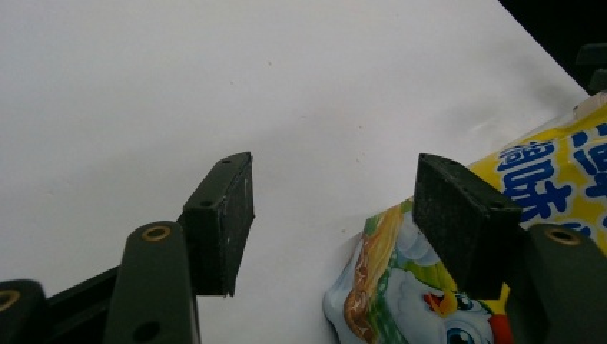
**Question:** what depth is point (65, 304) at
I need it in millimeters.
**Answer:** approx. 61 millimeters

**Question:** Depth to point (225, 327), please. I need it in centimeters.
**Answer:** approx. 16.1 centimeters

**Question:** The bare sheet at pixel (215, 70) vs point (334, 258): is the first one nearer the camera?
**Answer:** nope

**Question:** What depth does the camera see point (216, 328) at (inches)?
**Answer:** approx. 6.3 inches

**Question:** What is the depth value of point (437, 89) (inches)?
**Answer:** approx. 13.5 inches

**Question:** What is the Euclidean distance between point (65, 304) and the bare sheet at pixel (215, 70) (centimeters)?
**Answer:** approx. 20.6 centimeters

